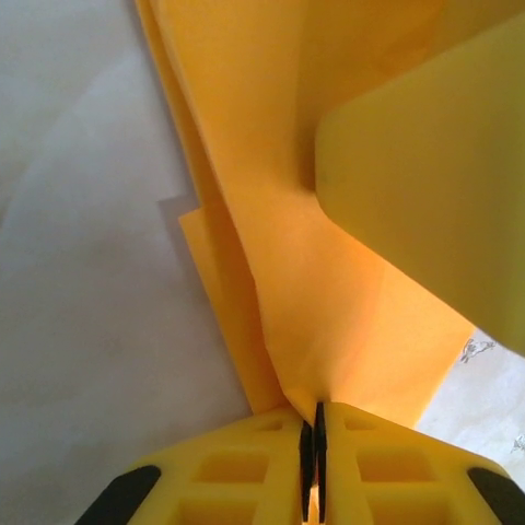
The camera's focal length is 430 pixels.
Based on the wrist camera, what up or down move of the end effector aligns it with the orange paper seen at (322, 322)? up by 1.0 in
